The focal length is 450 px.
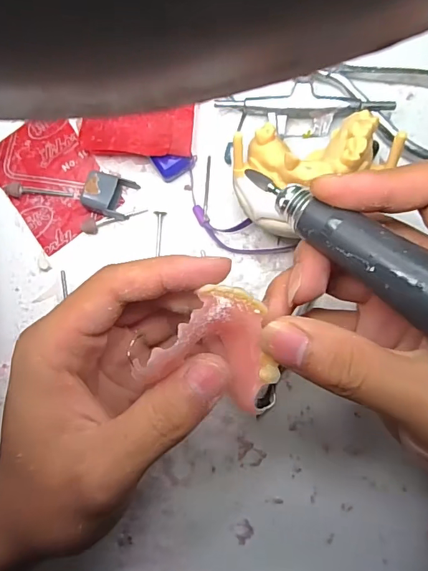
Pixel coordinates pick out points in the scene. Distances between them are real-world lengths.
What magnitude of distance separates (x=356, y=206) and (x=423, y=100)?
17.2 centimetres

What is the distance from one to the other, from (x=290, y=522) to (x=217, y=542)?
4.2 centimetres

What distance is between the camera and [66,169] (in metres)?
0.277

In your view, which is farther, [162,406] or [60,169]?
[60,169]

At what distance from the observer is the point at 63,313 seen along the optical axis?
0.163 m

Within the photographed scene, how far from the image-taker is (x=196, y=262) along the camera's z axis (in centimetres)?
16.1

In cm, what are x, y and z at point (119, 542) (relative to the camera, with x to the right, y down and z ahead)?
(-5.3, 14.3, 25.2)

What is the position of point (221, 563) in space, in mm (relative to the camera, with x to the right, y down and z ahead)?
(3, 152, 252)

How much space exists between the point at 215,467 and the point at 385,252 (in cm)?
16.5

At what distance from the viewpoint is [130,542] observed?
0.253 metres

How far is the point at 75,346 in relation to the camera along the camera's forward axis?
16.2 centimetres

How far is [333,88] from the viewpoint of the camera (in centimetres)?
27.6

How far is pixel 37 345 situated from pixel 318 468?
0.174 meters

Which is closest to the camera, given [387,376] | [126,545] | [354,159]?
[387,376]

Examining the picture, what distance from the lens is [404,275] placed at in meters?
0.147

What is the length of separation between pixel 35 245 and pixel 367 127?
0.198m

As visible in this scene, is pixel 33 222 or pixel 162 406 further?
pixel 33 222

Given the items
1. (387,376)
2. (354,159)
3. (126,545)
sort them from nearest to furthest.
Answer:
(387,376) → (354,159) → (126,545)

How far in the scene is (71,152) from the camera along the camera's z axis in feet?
0.906

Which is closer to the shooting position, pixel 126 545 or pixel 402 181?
pixel 402 181

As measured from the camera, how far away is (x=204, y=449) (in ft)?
0.846

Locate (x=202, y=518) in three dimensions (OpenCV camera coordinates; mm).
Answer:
(-7, 130, 255)
